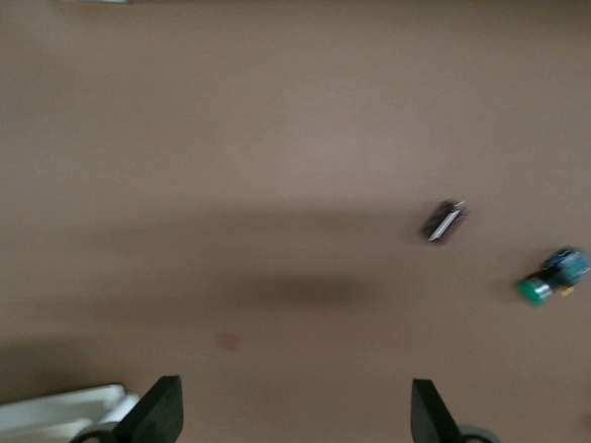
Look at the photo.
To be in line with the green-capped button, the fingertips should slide 0.288 m to the right.
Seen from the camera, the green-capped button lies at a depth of 0.472 m.
